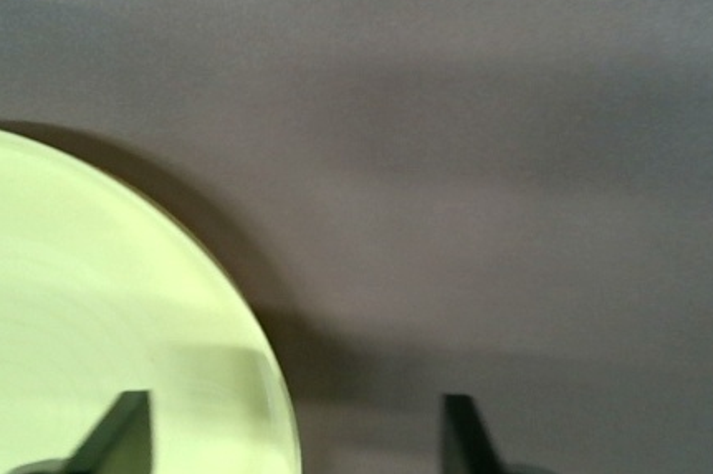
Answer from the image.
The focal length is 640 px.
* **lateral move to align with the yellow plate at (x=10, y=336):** left: 8 centimeters
